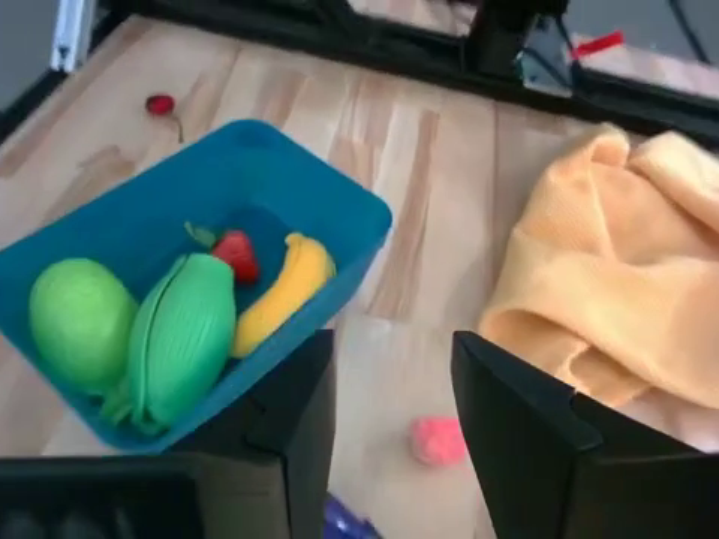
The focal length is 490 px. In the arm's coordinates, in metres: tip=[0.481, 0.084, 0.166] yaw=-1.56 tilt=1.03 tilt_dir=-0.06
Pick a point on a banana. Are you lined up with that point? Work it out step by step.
Banana: at (307, 270)
Where the gripper would land, going straight down: (340, 504)
Error right in the picture: about -0.025 m
Error up in the picture: about 0.126 m
Picture right, in the arm's axes = (cos(yaw), sin(yaw)) = (cos(-1.56), sin(-1.56)) = (0.011, -1.000)
Picture up, in the arm's axes = (-sin(yaw), cos(yaw)) = (1.000, 0.011)
Move = error right * picture right + error up * picture up = -0.025 * (0.011, -1.000) + 0.126 * (1.000, 0.011) = (0.126, 0.026) m
Target = tip + move = (0.481, 0.084) + (0.126, 0.026) = (0.607, 0.110) m
Distance to move = sqrt(0.126^2 + 0.026^2) = 0.129 m
Lined up (within 0.02 m)? 0.129 >= 0.02, so no
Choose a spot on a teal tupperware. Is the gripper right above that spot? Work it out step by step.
Teal tupperware: at (244, 181)
Where the gripper would land, going straight down: (340, 504)
Error right in the picture: about -0.075 m
Error up in the picture: about 0.208 m
Picture right, in the arm's axes = (cos(yaw), sin(yaw)) = (cos(-1.56), sin(-1.56)) = (0.011, -1.000)
Picture up, in the arm's axes = (-sin(yaw), cos(yaw)) = (1.000, 0.011)
Move = error right * picture right + error up * picture up = -0.075 * (0.011, -1.000) + 0.208 * (1.000, 0.011) = (0.207, 0.077) m
Target = tip + move = (0.481, 0.084) + (0.207, 0.077) = (0.688, 0.161) m
Distance to move = sqrt(0.207^2 + 0.077^2) = 0.221 m
Lined up (within 0.02 m)? 0.221 >= 0.02, so no
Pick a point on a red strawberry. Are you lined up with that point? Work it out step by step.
Red strawberry: at (234, 247)
Where the gripper would land, going straight down: (340, 504)
Error right in the picture: about -0.070 m
Error up in the picture: about 0.140 m
Picture right, in the arm's axes = (cos(yaw), sin(yaw)) = (cos(-1.56), sin(-1.56)) = (0.011, -1.000)
Picture up, in the arm's axes = (-sin(yaw), cos(yaw)) = (1.000, 0.011)
Move = error right * picture right + error up * picture up = -0.070 * (0.011, -1.000) + 0.140 * (1.000, 0.011) = (0.139, 0.072) m
Target = tip + move = (0.481, 0.084) + (0.139, 0.072) = (0.620, 0.156) m
Distance to move = sqrt(0.139^2 + 0.072^2) = 0.157 m
Lined up (within 0.02 m)? 0.157 >= 0.02, so no
